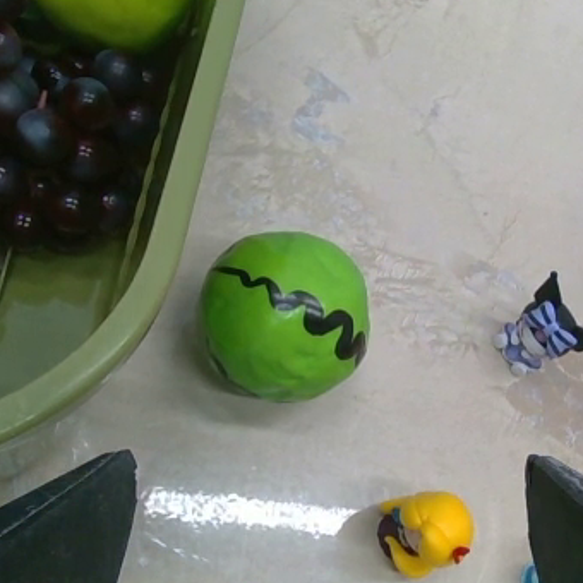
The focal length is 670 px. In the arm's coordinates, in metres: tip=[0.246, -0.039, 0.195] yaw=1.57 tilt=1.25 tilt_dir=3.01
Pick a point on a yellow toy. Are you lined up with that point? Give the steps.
Yellow toy: pixel (427, 527)
Where the gripper would land, going straight down: (190, 549)
Error right in the picture ≈ 0.097 m
Error up in the picture ≈ 0.009 m
Picture right, in the arm's axes = (cos(yaw), sin(yaw)) = (cos(1.57), sin(1.57)) = (0.001, 1.000)
Picture up, in the arm's axes = (-sin(yaw), cos(yaw)) = (-1.000, 0.001)
Move = error right * picture right + error up * picture up = 0.097 * (0.001, 1.000) + 0.009 * (-1.000, 0.001) = (-0.009, 0.097) m
New position = tip + move = (0.246, -0.039) + (-0.009, 0.097) = (0.237, 0.058) m
Distance to move = sqrt((-0.009)^2 + 0.097^2) = 0.097 m
Lined up (within 0.02 m)? 0.097 >= 0.02, so no
